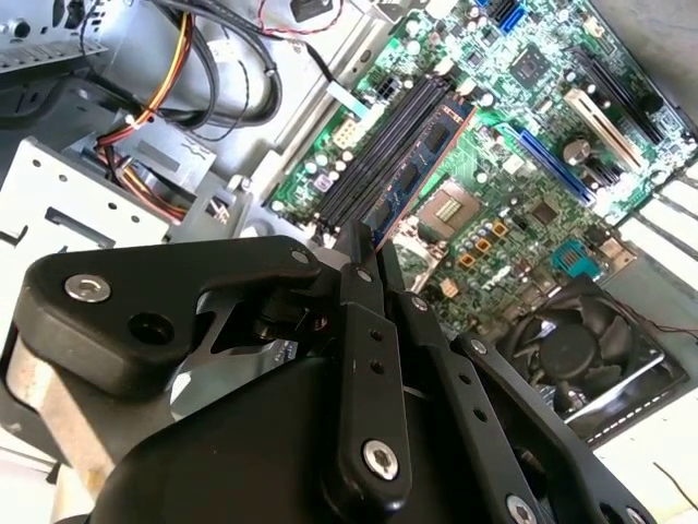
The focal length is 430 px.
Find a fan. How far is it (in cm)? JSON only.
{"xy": [578, 349], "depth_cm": 30.0}
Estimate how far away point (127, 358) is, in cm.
6.3
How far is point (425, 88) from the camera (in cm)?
29.5
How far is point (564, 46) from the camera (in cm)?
29.2
